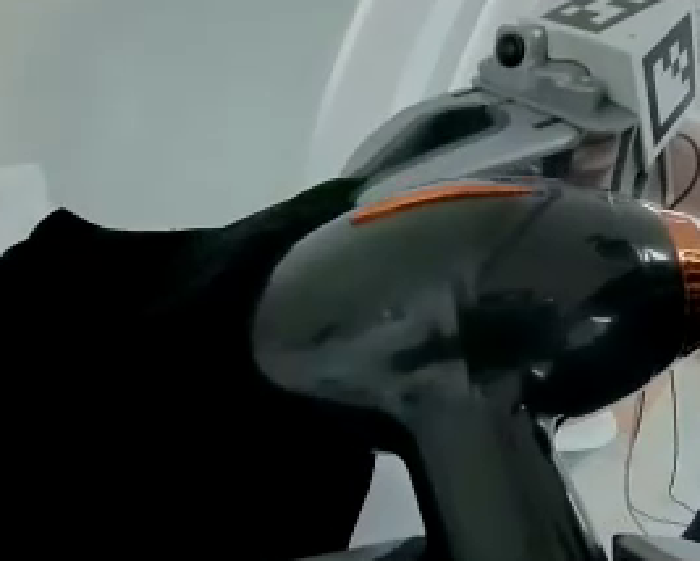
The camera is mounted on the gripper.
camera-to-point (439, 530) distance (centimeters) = 8.2
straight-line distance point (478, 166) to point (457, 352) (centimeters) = 7.8
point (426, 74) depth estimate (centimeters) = 110.7
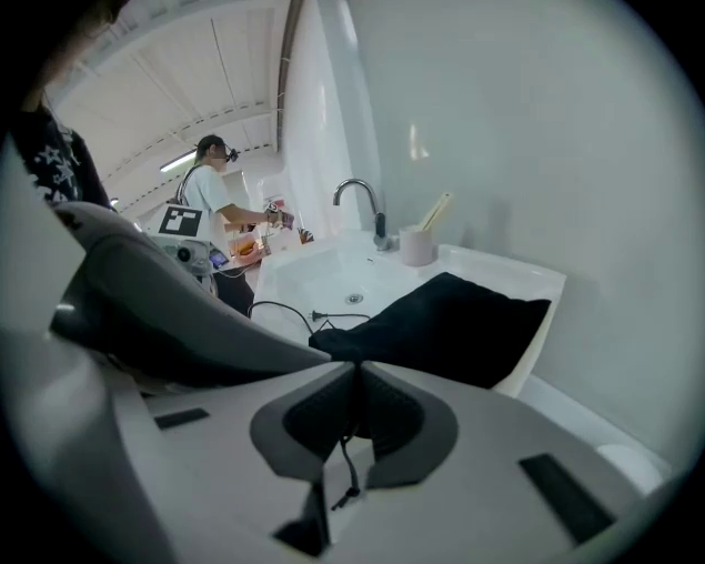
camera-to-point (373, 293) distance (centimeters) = 58.9
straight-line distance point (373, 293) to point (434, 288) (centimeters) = 29.8
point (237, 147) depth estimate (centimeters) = 260.6
